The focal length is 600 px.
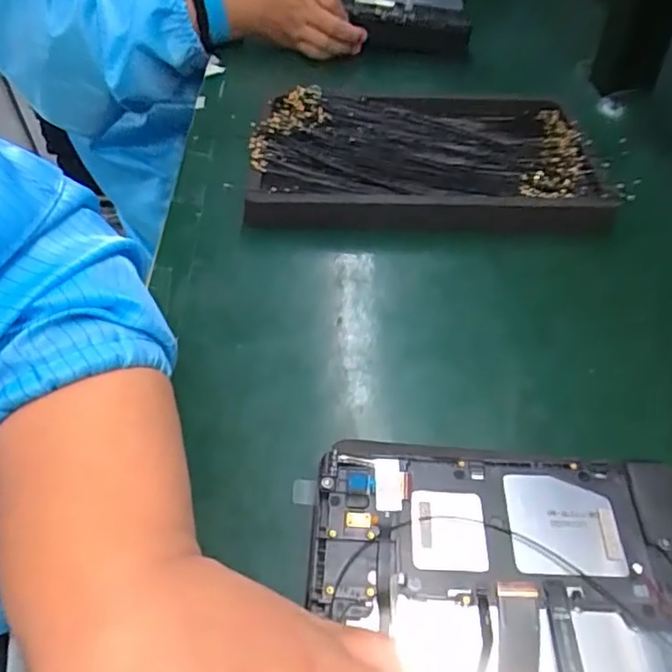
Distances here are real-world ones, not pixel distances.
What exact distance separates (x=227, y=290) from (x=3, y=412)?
0.591 ft

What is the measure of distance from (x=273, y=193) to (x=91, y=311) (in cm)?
21.1

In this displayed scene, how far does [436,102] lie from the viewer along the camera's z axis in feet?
1.587

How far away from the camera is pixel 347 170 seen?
42.6 centimetres

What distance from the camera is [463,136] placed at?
45.4 cm

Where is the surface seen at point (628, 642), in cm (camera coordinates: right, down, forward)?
(10.1, 10.6, 20.8)

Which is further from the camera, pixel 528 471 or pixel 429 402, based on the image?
pixel 429 402

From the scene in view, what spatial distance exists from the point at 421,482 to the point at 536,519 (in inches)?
1.84

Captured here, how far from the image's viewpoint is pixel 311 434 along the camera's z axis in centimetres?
29.6

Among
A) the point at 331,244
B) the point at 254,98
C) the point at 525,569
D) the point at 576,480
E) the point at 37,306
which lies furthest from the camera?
the point at 254,98

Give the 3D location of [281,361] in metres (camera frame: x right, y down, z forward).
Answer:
(-0.029, 0.014, 0.327)

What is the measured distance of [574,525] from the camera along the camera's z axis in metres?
0.237

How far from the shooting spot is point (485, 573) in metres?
0.224

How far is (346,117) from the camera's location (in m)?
0.464

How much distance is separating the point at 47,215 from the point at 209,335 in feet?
0.453

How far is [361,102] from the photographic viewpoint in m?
0.482

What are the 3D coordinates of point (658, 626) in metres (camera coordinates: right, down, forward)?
(0.114, 0.102, 0.212)

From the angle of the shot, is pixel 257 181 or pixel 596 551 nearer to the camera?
pixel 596 551

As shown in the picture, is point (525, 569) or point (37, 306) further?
point (525, 569)

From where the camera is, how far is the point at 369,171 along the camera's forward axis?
42.4cm

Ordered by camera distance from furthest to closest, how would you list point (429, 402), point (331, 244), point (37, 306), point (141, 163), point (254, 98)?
point (141, 163) > point (254, 98) > point (331, 244) > point (429, 402) > point (37, 306)

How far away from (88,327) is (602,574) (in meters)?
0.208
